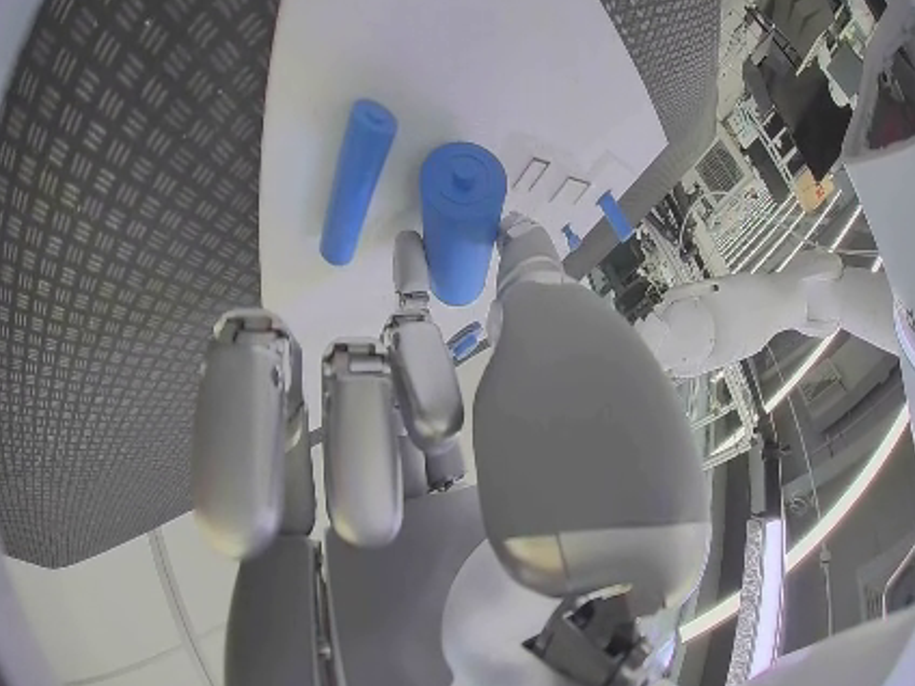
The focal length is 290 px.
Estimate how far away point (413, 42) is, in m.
0.069
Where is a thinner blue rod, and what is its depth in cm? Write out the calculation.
Location: (359, 182)
Opposite edges: (327, 260), (378, 105)
Apparent span = sqrt((378 - 327)**2 + (260 - 105)**2) = 163 px
Physical span ~ 4.8 cm
Distance = focal length * physical span / apparent span = 290 * 4.8 / 163 = 8.5 cm
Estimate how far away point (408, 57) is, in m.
0.072
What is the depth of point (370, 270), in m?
0.145
